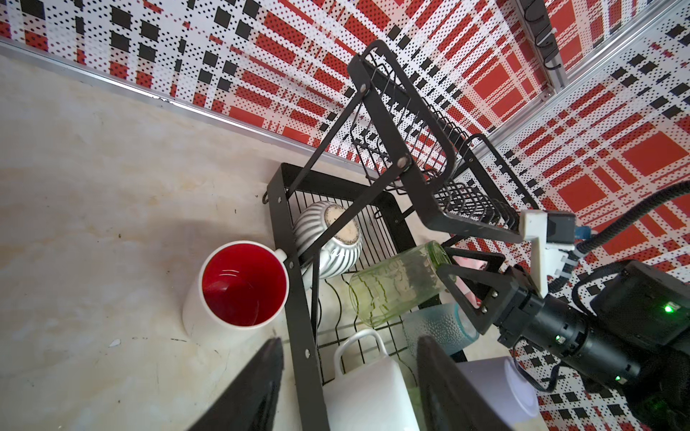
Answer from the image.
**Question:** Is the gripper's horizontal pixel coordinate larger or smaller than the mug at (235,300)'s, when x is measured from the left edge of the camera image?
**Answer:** larger

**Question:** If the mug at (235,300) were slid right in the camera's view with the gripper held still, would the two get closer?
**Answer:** yes

